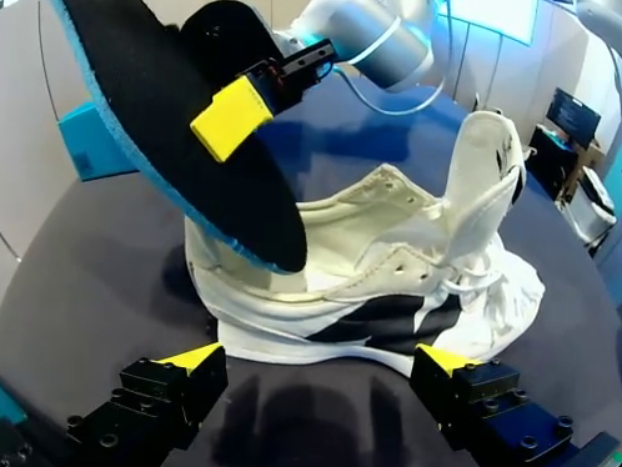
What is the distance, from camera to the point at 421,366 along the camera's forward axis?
9.7cm

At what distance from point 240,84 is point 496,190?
0.114 meters

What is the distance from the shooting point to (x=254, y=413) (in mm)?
153

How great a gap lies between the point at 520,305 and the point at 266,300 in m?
0.170

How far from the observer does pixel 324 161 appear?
1.251 ft

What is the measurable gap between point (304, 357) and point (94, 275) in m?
0.259

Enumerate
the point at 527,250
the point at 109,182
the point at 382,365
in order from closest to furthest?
the point at 382,365 → the point at 527,250 → the point at 109,182

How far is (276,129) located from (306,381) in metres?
0.426

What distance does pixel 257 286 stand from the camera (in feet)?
0.430

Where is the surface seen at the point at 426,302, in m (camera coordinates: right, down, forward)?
(0.063, 0.037, 0.131)

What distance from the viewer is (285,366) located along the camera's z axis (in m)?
0.180

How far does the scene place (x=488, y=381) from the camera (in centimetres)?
6.0

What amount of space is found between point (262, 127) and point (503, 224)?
1.443 feet

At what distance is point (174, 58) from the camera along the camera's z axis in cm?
8.9

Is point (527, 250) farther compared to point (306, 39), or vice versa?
point (527, 250)

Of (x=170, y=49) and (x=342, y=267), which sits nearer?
(x=170, y=49)

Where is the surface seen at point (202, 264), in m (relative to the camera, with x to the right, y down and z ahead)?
(-0.056, 0.015, 0.128)

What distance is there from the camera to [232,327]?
16.1 cm

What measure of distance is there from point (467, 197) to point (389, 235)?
0.059 m

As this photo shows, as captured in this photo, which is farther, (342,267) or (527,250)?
(527,250)

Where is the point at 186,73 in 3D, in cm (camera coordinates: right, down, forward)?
(-5.7, -7.4, 9.5)

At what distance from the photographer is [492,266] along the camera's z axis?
13.1cm

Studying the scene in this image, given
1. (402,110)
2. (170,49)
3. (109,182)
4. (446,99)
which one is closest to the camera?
(170,49)
